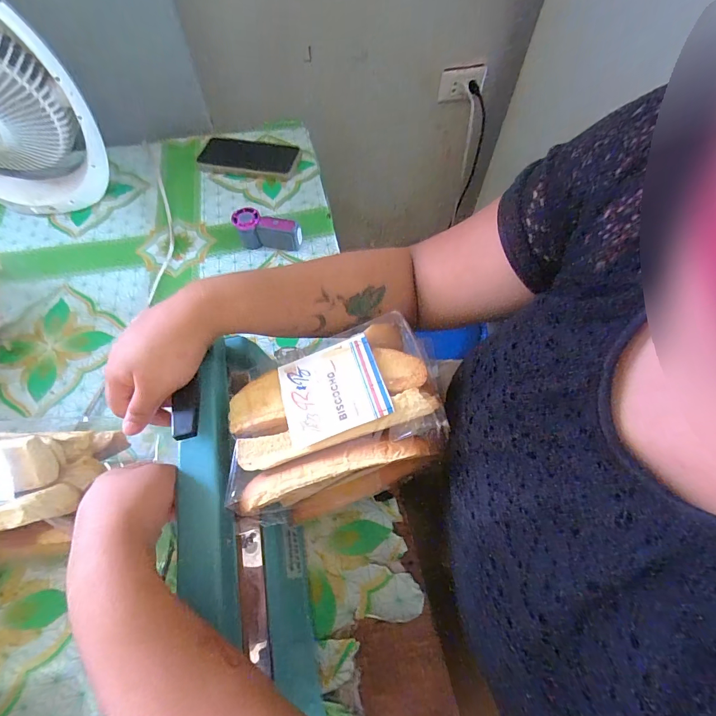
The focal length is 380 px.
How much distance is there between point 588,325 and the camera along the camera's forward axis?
0.208 metres

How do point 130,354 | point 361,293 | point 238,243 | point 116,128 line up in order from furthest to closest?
point 116,128
point 238,243
point 361,293
point 130,354

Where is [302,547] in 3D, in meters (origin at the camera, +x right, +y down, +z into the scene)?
(-0.052, 0.178, 0.362)

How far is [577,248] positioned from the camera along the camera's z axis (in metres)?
0.222

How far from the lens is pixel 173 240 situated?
22.31 inches

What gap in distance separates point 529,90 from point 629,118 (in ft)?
3.007

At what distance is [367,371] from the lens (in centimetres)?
27.7

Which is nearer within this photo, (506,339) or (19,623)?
(506,339)

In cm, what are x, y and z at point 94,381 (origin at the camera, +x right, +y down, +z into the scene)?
(-31.5, 2.8, 45.9)

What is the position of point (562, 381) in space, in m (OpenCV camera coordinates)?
(0.114, 0.013, 0.213)

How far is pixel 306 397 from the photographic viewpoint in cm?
27.8

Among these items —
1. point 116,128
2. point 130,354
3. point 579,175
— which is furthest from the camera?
point 116,128

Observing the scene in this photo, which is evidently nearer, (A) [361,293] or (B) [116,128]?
(A) [361,293]

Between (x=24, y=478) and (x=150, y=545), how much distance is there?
0.187 metres

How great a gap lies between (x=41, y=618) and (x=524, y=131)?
1270 mm

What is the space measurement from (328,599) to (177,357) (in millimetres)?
249

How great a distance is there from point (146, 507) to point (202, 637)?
0.273 feet

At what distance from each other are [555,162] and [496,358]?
12.8cm

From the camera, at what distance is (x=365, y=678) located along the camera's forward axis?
1.024 feet

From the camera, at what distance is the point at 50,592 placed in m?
0.356

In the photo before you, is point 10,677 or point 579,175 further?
point 10,677

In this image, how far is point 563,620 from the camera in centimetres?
18.0

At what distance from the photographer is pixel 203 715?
0.545 feet
